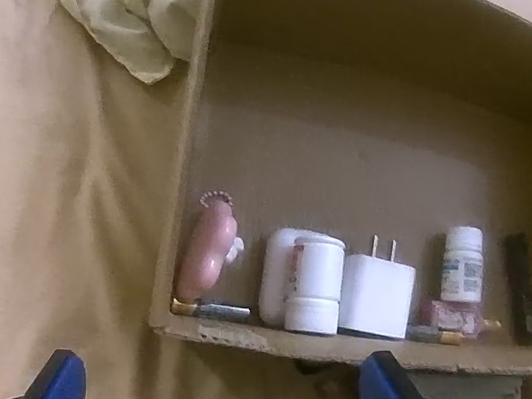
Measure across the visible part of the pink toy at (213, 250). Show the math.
Physical span ≈ 6.0 cm
Opposite edges: (196, 304), (230, 197)
Apparent span = sqrt((230 - 196)^2 + (304 - 197)^2) = 112 px
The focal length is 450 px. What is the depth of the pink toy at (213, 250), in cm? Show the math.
Depth = focal length * physical span / apparent span = 450 * 6.0 / 112 = 24.1 cm
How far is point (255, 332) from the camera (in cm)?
16.6
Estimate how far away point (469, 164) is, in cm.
28.0
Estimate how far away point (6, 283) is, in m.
0.223
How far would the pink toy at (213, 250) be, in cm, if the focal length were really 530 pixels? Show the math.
Depth = focal length * physical span / apparent span = 530 * 6.0 / 112 = 28.4 cm
